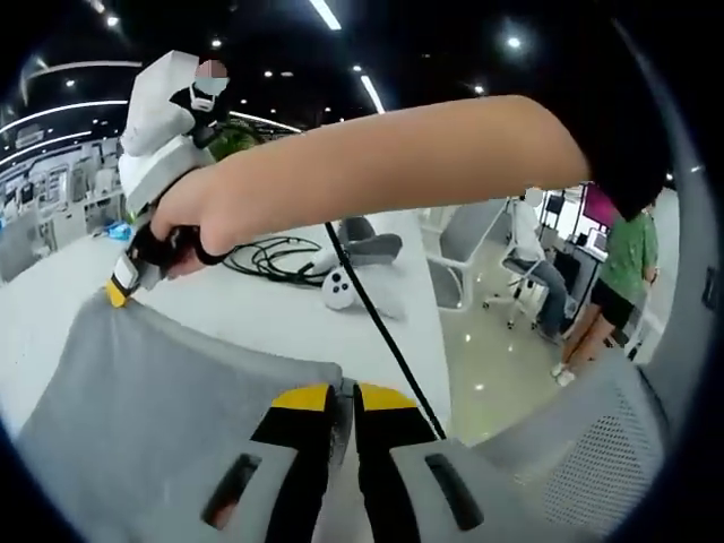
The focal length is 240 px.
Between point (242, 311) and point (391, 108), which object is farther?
point (391, 108)

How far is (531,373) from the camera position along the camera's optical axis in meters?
1.338

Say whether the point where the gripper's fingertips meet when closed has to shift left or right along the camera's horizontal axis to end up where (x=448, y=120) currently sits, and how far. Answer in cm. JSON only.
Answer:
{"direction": "right", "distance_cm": 4.8}

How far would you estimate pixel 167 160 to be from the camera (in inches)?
4.68

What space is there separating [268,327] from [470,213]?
1171 millimetres

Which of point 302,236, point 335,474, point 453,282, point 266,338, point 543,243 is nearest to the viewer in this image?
point 335,474

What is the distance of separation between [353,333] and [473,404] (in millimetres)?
1281

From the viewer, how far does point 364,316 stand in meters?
0.365

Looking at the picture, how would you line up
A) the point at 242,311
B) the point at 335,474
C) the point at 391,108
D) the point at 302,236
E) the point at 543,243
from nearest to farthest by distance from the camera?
the point at 335,474
the point at 242,311
the point at 302,236
the point at 543,243
the point at 391,108

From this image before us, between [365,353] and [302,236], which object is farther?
[302,236]

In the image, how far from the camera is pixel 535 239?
5.425ft

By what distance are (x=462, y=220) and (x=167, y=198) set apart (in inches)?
50.68

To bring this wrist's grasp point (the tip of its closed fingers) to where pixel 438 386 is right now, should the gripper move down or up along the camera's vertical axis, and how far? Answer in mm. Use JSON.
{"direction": "down", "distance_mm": 81}

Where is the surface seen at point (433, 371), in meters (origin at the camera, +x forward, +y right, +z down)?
(0.274, 0.099, 0.121)

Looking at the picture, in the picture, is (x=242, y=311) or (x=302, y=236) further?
(x=302, y=236)

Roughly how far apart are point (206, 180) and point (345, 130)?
91 mm

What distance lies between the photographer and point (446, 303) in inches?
41.43

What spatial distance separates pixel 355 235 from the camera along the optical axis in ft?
1.906

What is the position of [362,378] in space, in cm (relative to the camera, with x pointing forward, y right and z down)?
(25.3, 0.9, 11.6)

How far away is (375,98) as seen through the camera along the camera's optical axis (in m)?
3.905

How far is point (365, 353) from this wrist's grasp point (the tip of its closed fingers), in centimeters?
17.5

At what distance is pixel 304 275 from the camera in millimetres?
432

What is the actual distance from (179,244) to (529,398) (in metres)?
1.868

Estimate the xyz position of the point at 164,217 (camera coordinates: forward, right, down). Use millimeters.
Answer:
(129, -138, -42)

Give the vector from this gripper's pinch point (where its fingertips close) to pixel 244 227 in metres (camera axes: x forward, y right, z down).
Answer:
(0.004, -0.062, -0.078)

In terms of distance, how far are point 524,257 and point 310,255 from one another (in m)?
1.972

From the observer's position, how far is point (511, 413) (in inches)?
41.88
